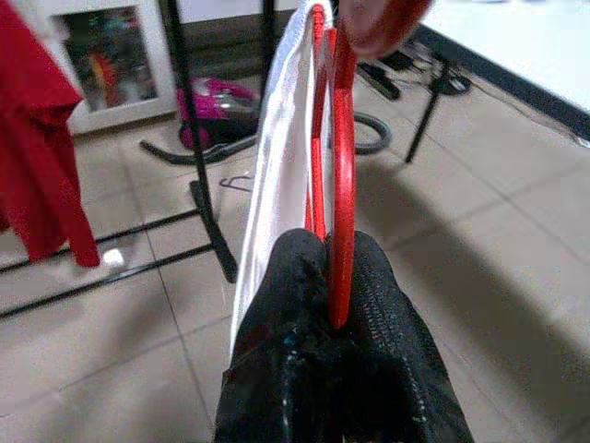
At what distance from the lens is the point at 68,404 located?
76.8 cm

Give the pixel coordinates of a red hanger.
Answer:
[340,166]

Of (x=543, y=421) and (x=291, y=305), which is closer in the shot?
(x=291, y=305)

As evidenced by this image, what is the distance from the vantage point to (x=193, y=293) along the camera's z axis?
922 millimetres

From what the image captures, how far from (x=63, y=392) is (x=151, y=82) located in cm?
96.8

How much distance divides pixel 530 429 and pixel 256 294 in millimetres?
987

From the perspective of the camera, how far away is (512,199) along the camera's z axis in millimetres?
1185

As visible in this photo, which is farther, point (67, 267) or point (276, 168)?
point (67, 267)

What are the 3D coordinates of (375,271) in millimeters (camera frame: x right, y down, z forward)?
(15, 10, 69)

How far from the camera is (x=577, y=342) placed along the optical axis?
883 millimetres

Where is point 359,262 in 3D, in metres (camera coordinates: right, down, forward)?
(0.012, 0.009, 0.071)

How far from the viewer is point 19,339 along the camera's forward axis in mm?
843

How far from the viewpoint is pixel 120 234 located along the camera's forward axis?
103.3cm

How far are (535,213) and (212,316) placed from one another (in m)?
1.015

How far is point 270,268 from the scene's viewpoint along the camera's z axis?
0.074m

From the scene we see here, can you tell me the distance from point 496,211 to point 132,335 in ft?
3.581

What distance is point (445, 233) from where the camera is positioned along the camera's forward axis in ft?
3.602
